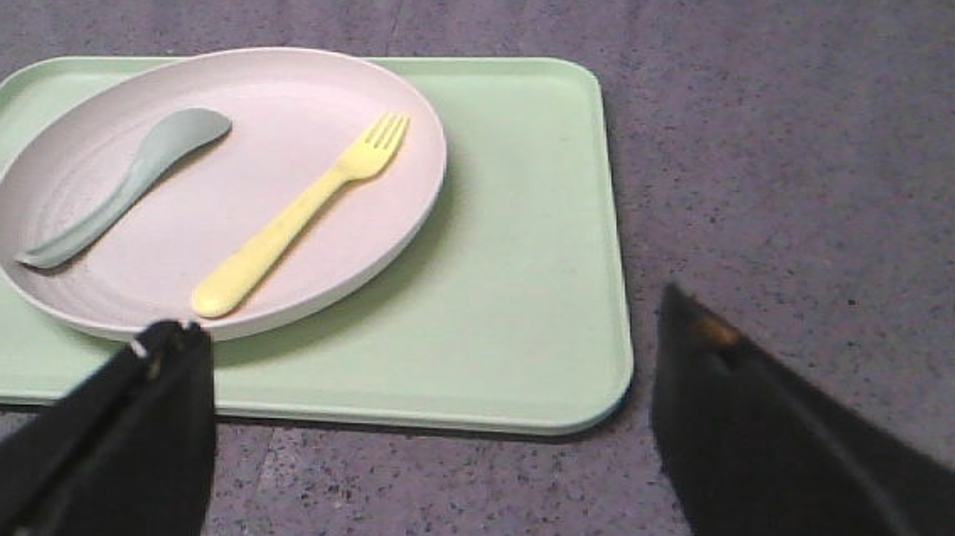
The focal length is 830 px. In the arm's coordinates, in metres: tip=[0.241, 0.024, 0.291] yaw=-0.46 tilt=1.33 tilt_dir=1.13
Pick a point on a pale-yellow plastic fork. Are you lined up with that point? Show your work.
Pale-yellow plastic fork: pixel (300, 219)
Going straight down, the gripper lands: below the image
Error right in the image ~ -0.074 m
Error up in the image ~ 0.237 m
Image right, in the arm's axes = (cos(yaw), sin(yaw)) = (cos(-0.46), sin(-0.46)) = (0.896, -0.444)
Image up, in the arm's axes = (-sin(yaw), cos(yaw)) = (0.444, 0.896)
Move = error right * image right + error up * image up = -0.074 * (0.896, -0.444) + 0.237 * (0.444, 0.896) = (0.039, 0.245) m
Target = tip + move = (0.241, 0.024) + (0.039, 0.245) = (0.280, 0.269) m
Distance to move = sqrt(0.039**2 + 0.245**2) = 0.248 m
Lined up (within 0.02 m)? 0.248 >= 0.02, so no
